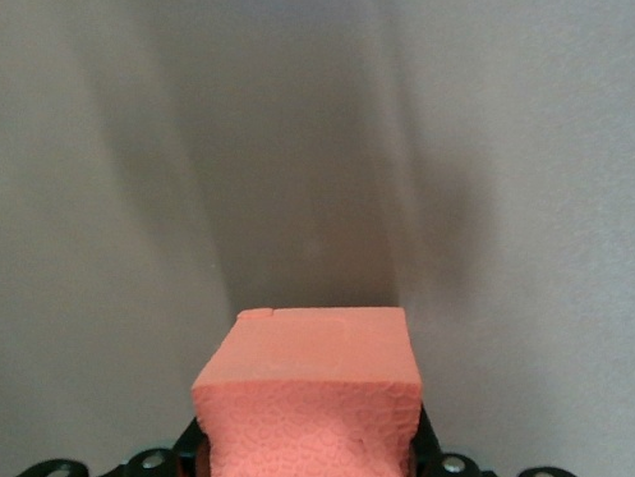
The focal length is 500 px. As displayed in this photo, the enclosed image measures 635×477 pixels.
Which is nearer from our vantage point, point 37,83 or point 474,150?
point 474,150

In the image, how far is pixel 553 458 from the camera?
0.18 metres

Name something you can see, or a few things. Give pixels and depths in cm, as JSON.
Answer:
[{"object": "orange block", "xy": [308, 434], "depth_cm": 12.6}]

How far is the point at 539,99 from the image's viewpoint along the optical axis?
5.91 inches

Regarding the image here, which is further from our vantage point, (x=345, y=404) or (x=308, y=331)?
(x=308, y=331)

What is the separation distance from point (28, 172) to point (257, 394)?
0.17 m

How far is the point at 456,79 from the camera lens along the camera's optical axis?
0.514ft

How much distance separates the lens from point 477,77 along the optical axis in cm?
15.4

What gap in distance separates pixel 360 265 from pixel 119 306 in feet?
0.39

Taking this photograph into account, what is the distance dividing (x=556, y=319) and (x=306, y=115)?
0.371 ft

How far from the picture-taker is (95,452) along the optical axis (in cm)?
26.6

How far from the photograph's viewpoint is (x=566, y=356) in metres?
0.17

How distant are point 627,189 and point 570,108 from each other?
1.24 inches

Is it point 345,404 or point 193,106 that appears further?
point 193,106

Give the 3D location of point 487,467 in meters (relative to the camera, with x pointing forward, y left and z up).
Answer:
(0.192, -0.068, -0.092)

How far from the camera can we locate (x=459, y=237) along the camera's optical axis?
0.17 metres

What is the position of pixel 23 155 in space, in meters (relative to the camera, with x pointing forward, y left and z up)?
(0.224, 0.128, 0.036)

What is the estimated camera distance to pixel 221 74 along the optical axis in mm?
183
